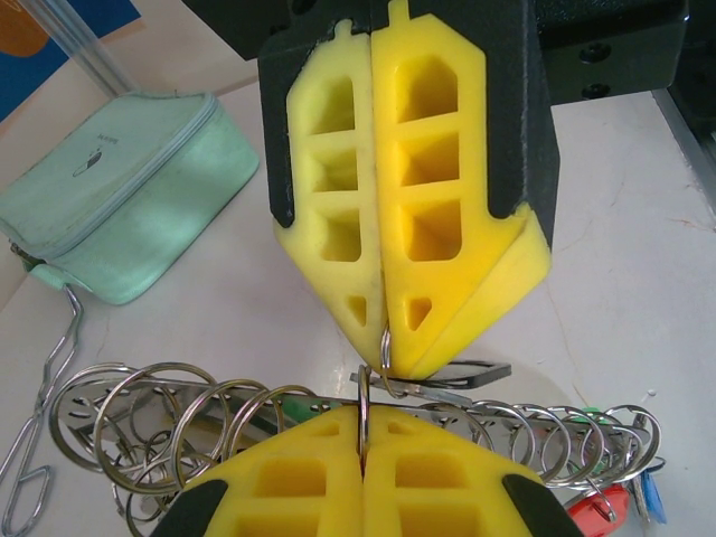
**Question:** If the wrist camera were aimed at the pouch at pixel (124, 191), which way should it pan to aim at the keys at pixel (595, 510), left or right?
A. left
B. right
**Answer:** B

**Question:** Always grabbing the rightmost remaining item in view, which of the keys at pixel (595, 510) or the pouch at pixel (124, 191) gets picked second?
A. the pouch
B. the keys
**Answer:** A

